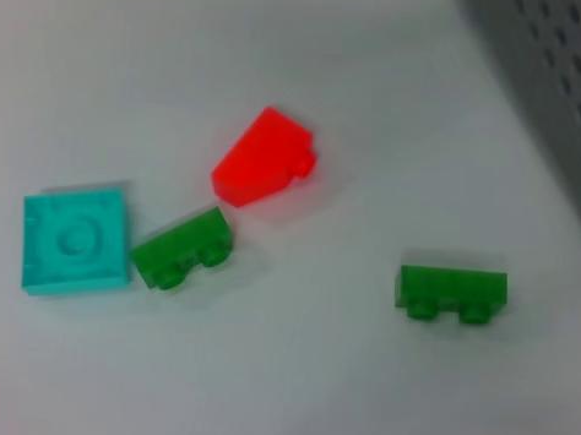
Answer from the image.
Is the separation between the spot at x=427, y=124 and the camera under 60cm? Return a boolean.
true
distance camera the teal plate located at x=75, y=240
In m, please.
0.236m.
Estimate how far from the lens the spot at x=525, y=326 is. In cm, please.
23.4cm or so.
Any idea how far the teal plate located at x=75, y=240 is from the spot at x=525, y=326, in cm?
Estimated: 14.4cm.
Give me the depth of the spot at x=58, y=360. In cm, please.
23.0cm, roughly.
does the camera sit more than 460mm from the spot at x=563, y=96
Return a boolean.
false
